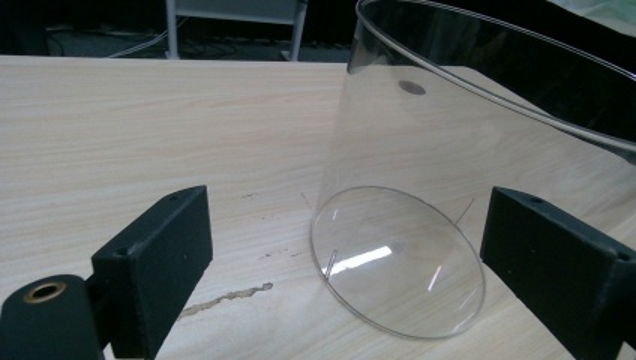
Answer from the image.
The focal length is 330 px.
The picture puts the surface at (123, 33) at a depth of 76.9 inches.
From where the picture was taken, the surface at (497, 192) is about 4.3 inches away.
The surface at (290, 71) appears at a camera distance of 18.3 inches.
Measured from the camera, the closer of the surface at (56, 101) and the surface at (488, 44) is the surface at (488, 44).
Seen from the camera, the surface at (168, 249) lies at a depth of 2.8 inches.
